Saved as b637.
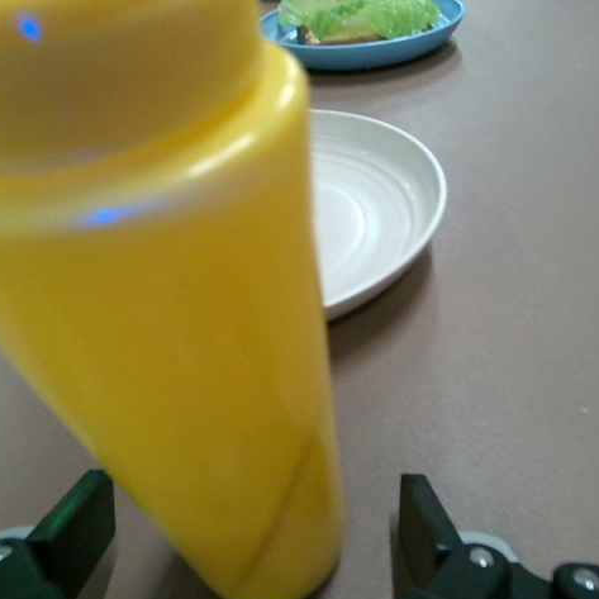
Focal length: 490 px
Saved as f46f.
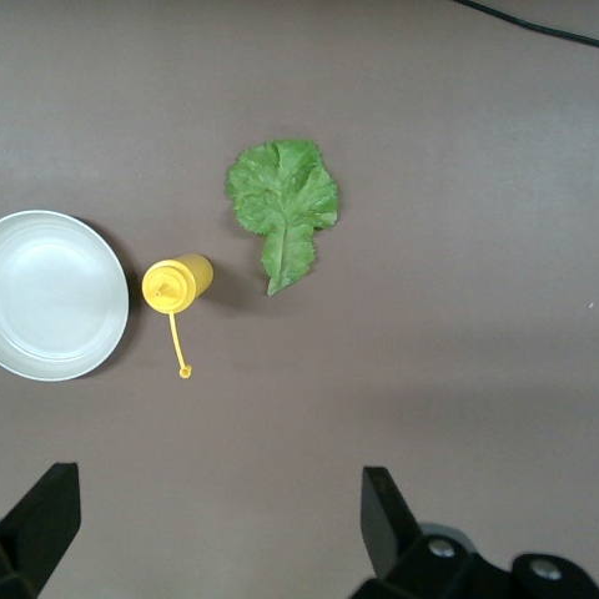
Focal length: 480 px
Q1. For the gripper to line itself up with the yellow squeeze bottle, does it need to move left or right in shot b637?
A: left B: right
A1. A

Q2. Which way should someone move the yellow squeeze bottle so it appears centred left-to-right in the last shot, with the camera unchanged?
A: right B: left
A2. A

